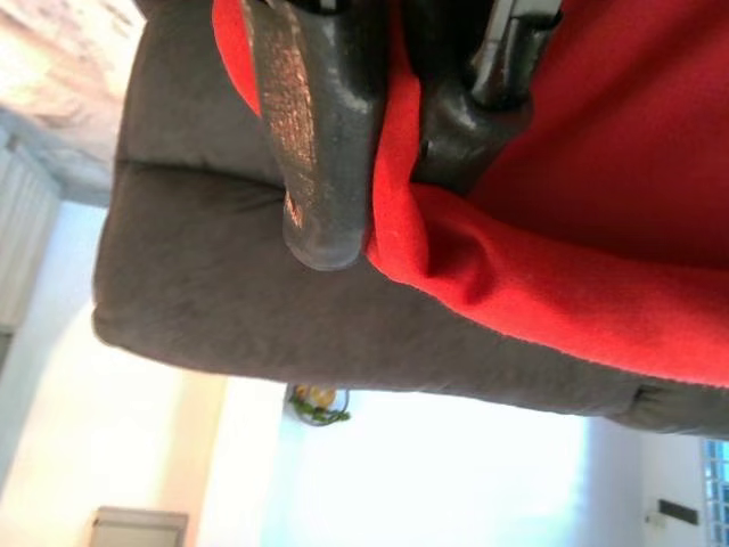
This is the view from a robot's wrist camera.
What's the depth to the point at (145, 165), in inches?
around 19.5 inches
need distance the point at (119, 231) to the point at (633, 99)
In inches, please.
around 20.3 inches
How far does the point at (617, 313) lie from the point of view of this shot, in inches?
around 2.5 inches
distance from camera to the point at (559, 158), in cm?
around 8.3 centimetres
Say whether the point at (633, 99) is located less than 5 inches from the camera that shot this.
yes
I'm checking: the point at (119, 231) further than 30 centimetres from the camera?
yes
